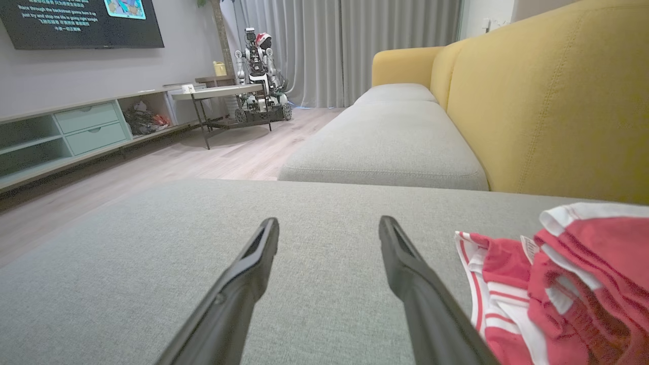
Question: depth of the surface at (357,269)
Answer: 26.8 centimetres.

Question: Which is closer to where the photo was taken from, the surface at (185,87) or the surface at (232,322)?
Answer: The surface at (232,322).

Question: farther from camera: the surface at (595,55) than the surface at (164,93)?
Answer: No.

Question: Which is the more distant of the surface at (56,190) and the surface at (232,278)?
Answer: The surface at (56,190).

